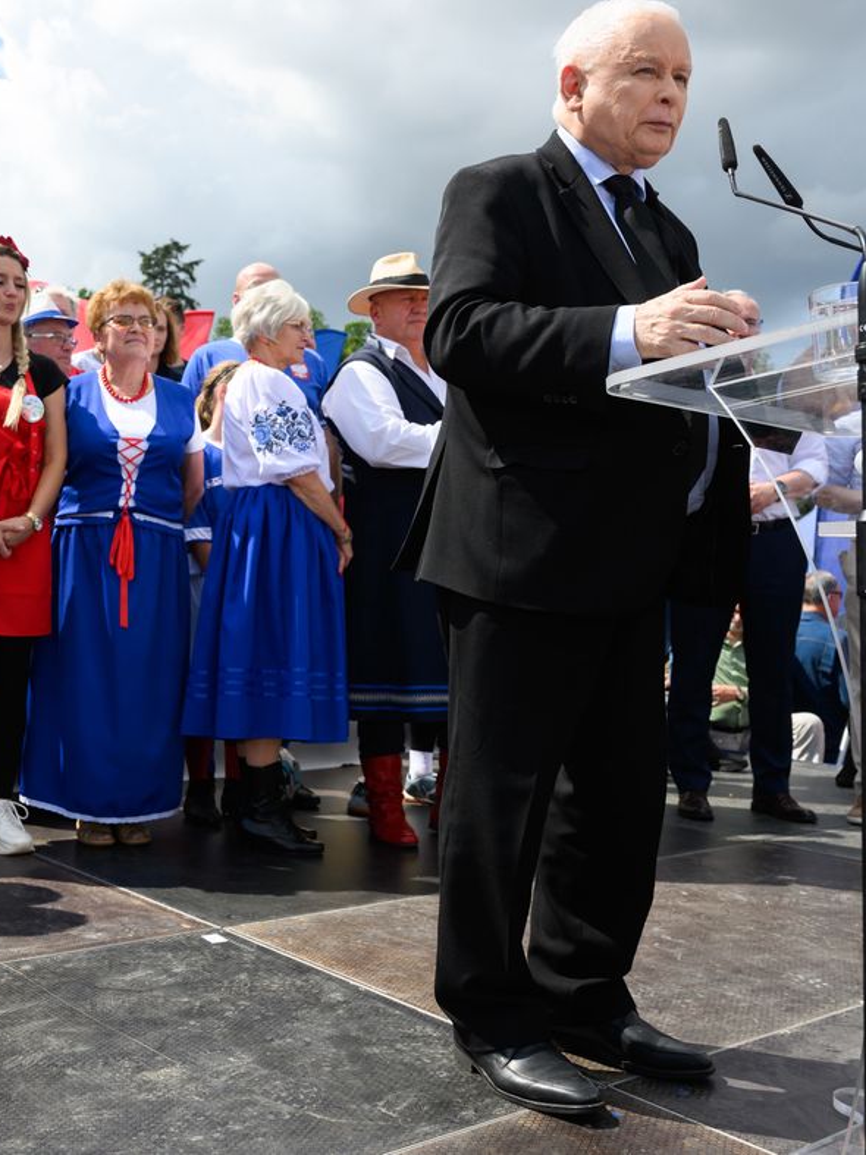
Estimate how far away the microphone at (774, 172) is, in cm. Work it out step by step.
Edge pixels: (754, 144), (799, 208)
True size across the view ≈ 10.7 cm
Size in pixels = √((799 - 754)² + (208 - 144)²) = 78 px
Focal length ≈ 1330 px
Depth = focal length × true size / size in pixels = 1330 × 10.7 / 78 = 182.4 cm
